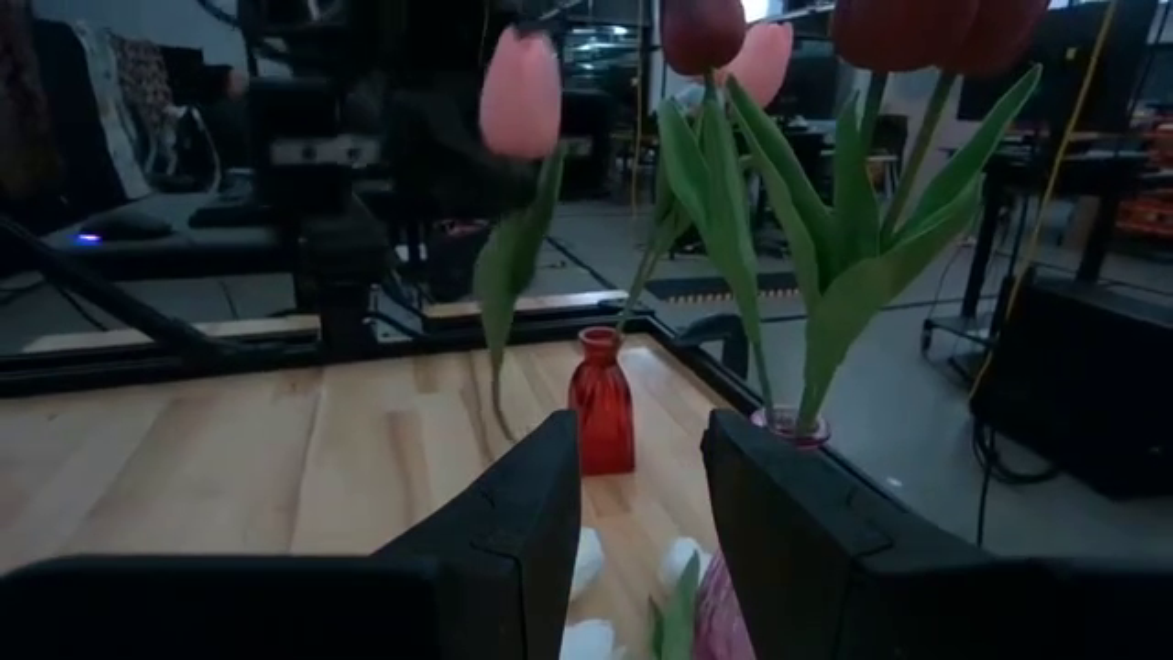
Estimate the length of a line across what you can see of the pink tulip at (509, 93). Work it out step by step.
True size ~ 3.0 cm
Endpoints: (482, 93), (559, 93)
Size in the image = 559 - 482 = 77 px
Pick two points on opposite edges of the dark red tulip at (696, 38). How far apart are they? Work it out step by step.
True size ~ 2.6 cm
Endpoints: (662, 38), (743, 38)
Size in the image = 743 - 662 = 81 px
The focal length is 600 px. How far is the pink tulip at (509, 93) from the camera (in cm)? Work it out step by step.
Distance = focal length * true size / size in the image = 600 * 3.0 / 77 = 23.4 cm
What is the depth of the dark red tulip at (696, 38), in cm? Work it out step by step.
Distance = focal length * true size / size in the image = 600 * 2.6 / 81 = 19.3 cm
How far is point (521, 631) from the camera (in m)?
0.064
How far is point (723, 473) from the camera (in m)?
0.098
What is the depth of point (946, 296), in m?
3.390
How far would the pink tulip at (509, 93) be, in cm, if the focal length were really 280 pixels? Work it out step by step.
Distance = focal length * true size / size in the image = 280 * 3.0 / 77 = 10.9 cm
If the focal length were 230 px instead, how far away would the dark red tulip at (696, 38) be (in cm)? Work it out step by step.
Distance = focal length * true size / size in the image = 230 * 2.6 / 81 = 7.4 cm
